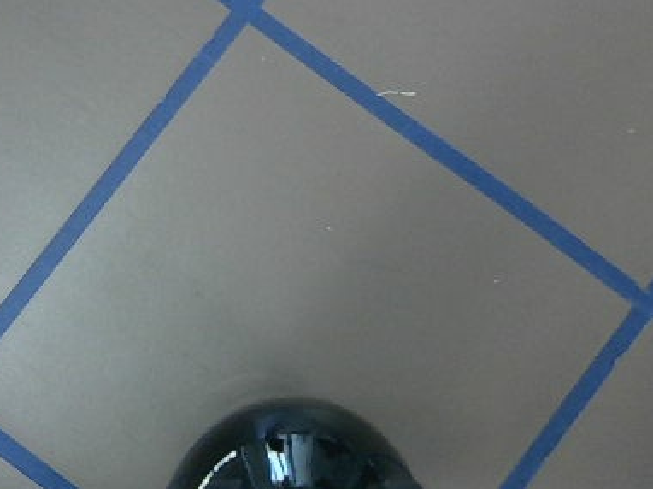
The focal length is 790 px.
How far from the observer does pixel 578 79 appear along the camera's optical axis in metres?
0.40

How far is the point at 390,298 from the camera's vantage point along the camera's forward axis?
0.38m

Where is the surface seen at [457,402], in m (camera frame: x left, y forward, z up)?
(-0.061, 0.381, -0.075)

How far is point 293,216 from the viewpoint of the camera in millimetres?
381

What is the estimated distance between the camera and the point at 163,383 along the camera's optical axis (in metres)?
0.37

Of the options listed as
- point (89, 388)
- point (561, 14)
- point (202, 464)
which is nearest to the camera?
point (202, 464)

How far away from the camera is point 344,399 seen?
1.238 feet

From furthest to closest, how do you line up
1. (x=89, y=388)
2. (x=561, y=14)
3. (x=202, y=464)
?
(x=561, y=14) → (x=89, y=388) → (x=202, y=464)

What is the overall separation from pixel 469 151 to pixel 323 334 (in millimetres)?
113

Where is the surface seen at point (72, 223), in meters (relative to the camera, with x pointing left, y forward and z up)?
(0.123, 0.373, 0.010)

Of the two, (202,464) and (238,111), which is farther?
(238,111)

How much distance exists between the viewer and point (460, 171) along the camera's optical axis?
0.39 meters

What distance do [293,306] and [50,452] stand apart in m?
0.13

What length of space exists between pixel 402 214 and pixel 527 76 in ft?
0.30

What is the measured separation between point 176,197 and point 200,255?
31mm

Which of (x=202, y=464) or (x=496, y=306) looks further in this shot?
(x=496, y=306)

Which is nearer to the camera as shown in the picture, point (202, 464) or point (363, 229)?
point (202, 464)

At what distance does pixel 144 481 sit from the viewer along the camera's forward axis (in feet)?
1.21

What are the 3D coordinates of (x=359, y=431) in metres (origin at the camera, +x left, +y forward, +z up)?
(-0.010, 0.248, -0.058)

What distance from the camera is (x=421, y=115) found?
0.39m

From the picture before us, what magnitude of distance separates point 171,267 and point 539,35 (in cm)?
21.2

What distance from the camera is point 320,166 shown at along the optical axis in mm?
384

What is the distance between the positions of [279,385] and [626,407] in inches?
6.45
